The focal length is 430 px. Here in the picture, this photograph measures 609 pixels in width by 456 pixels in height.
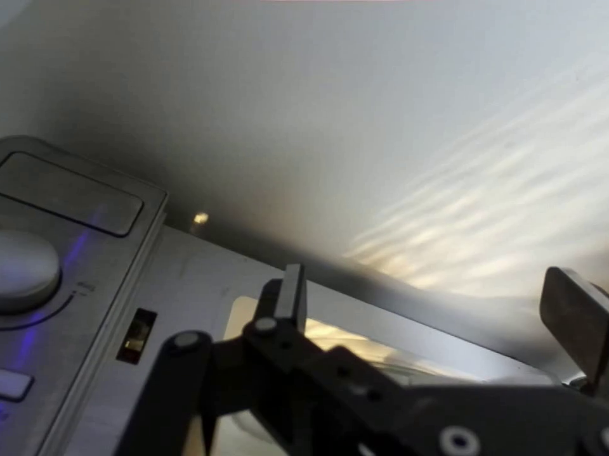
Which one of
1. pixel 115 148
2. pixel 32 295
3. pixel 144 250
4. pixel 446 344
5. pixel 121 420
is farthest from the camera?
pixel 446 344

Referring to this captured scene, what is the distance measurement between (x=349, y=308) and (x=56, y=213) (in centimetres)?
17.2

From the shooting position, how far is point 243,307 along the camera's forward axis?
25.8 cm

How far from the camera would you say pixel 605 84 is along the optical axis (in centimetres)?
18.1

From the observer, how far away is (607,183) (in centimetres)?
21.9

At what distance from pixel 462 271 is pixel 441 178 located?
0.083 meters

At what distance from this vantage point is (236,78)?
0.658 feet

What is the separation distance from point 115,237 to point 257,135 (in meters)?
0.083

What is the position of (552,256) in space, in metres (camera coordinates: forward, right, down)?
(0.262, 0.156, 0.018)

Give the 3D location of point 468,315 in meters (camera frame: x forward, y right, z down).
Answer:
(0.318, 0.123, 0.066)

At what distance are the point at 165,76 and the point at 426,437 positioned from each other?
0.620 feet

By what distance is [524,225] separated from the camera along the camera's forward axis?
0.246 metres

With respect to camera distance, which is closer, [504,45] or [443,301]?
[504,45]

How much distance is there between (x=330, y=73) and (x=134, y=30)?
85mm

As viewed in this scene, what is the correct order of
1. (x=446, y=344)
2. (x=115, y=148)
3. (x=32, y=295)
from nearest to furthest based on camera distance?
(x=32, y=295), (x=115, y=148), (x=446, y=344)

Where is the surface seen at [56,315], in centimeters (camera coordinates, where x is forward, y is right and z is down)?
(17.6, -9.6, 3.4)

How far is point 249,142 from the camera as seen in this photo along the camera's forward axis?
0.225m

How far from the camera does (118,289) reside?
0.194m

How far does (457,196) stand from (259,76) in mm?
123

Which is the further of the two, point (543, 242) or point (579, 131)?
point (543, 242)

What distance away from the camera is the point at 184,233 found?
0.259 metres

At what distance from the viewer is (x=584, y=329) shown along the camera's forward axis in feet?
0.419

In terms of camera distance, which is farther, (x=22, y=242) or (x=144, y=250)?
(x=144, y=250)
